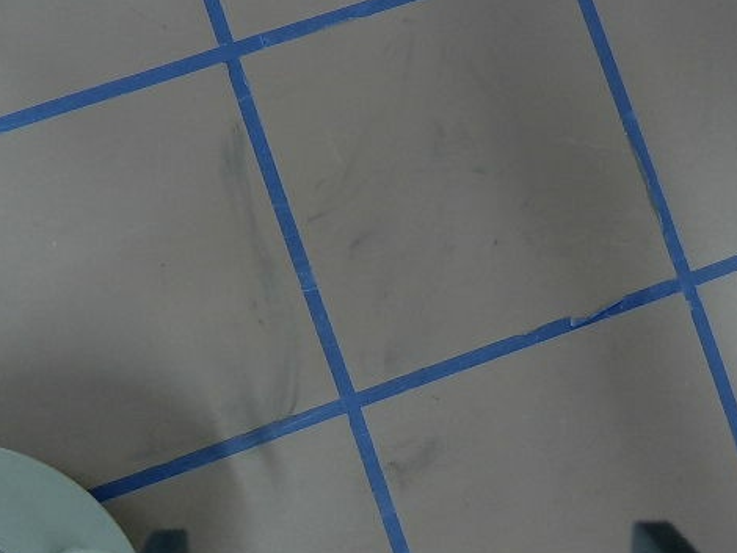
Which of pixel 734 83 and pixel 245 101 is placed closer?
pixel 245 101

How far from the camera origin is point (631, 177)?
18.95 inches

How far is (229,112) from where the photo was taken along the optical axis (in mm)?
459

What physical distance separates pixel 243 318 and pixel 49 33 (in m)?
0.22

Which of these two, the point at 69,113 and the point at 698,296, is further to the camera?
the point at 698,296

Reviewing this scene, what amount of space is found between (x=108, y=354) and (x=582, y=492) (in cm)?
31.4

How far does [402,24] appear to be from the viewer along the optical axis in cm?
47.0

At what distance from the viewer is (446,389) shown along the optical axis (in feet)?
1.53

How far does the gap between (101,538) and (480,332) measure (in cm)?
25.5

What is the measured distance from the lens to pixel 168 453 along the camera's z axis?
44.9 centimetres

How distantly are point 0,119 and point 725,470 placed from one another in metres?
0.52

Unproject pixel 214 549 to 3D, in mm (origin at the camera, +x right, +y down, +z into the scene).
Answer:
(-96, 169, 449)

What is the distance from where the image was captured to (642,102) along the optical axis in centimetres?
48.4

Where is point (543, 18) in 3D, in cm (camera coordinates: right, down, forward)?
(11.6, -17.1, 47.9)

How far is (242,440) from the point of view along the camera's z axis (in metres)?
0.45

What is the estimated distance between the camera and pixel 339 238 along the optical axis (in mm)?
462

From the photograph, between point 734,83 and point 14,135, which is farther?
point 734,83

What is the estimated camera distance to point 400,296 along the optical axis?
1.525 feet

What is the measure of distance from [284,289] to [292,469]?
11.3 cm

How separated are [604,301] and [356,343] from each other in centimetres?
16.5

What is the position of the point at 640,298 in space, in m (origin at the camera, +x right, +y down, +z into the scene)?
(0.179, 0.014, 0.479)
